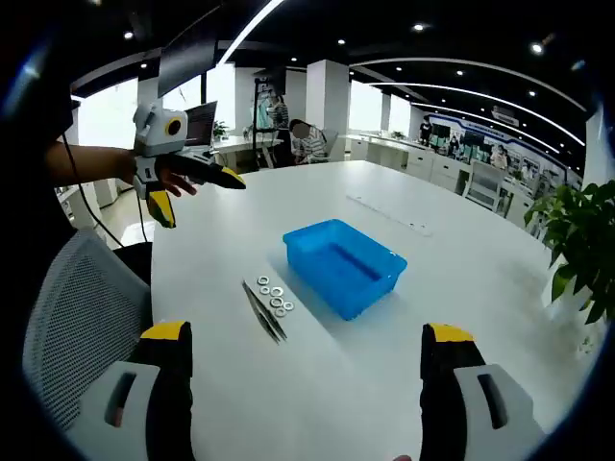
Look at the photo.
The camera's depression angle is 30°.
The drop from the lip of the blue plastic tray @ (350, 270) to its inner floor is 0.05 m.
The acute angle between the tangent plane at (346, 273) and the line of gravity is 89°.
